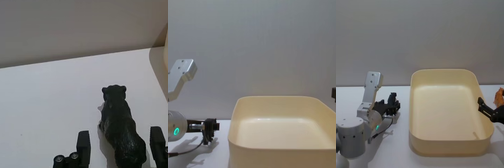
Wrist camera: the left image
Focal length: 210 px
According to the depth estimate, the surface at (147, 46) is 0.27 m from the camera.
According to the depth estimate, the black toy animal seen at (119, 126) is 0.17 m from the camera.
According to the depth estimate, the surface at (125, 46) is 0.26 m from the camera.
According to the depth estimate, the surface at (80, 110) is 0.21 m from the camera.
